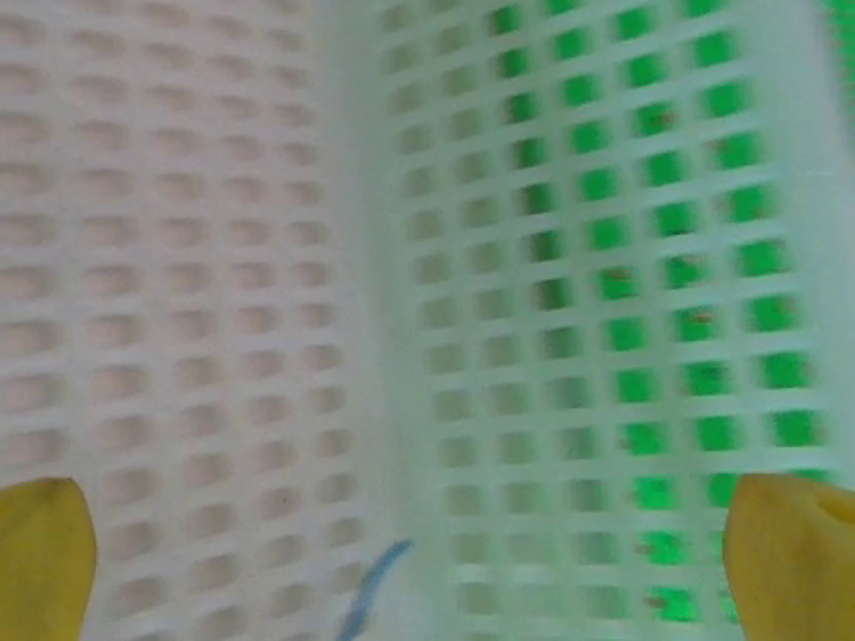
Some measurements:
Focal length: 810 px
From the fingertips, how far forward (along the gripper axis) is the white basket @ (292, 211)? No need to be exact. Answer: roughly 10 cm
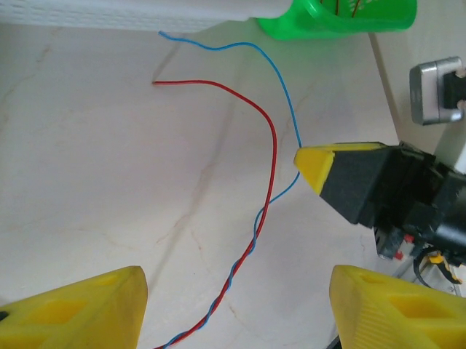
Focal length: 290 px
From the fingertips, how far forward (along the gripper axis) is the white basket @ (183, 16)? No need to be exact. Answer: roughly 14 cm
